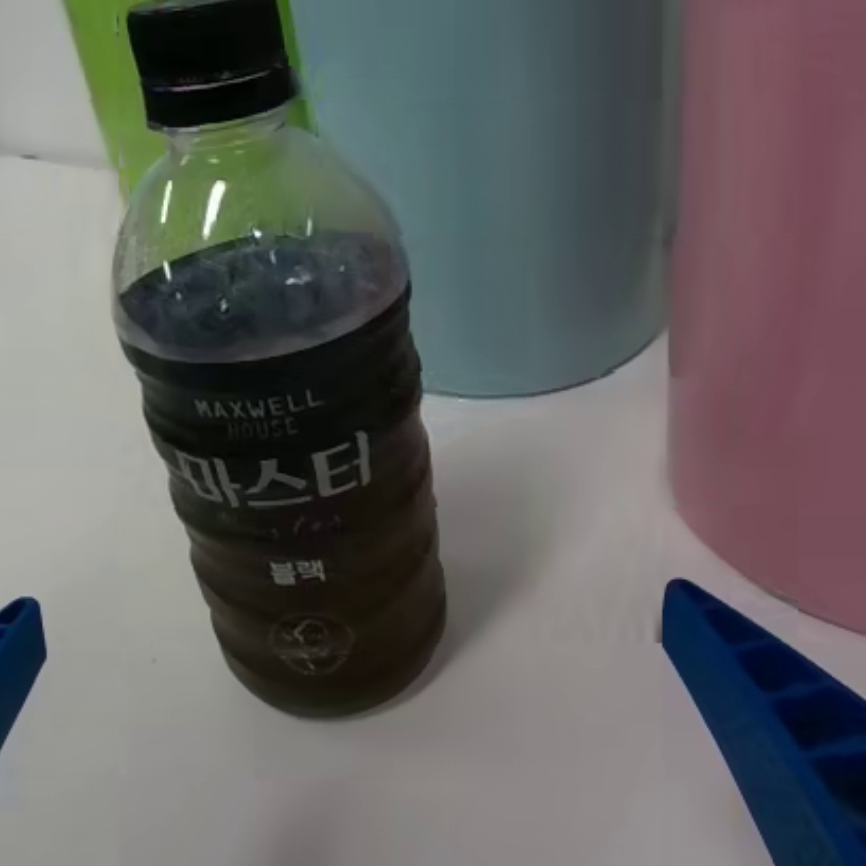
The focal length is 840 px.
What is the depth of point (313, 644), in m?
0.21
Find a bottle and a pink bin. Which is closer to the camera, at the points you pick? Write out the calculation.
Bottle: pixel (262, 317), depth: about 16.6 cm
Pink bin: pixel (769, 321), depth: about 21.3 cm
Compare the depths: 16.6 < 21.3
Closer: bottle
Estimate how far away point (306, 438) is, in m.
0.18
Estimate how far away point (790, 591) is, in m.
0.24
